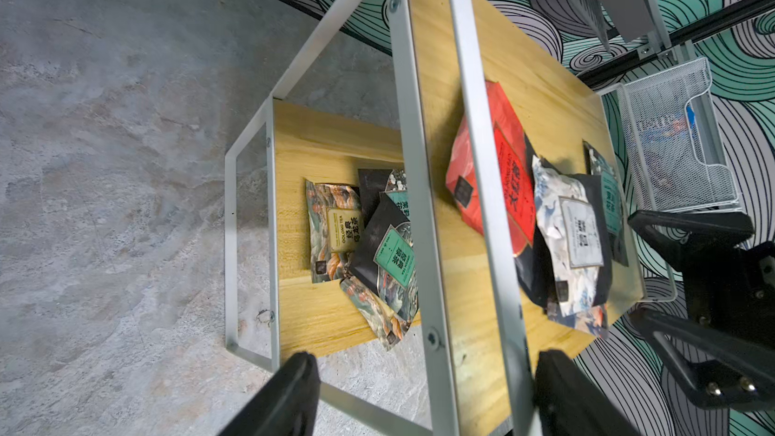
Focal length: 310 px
Relative to my fingertips, how far to the side is the white frame bar at (242, 142) in centimeters? Answer in JSON. Use signs: + is right. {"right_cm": -19.8}
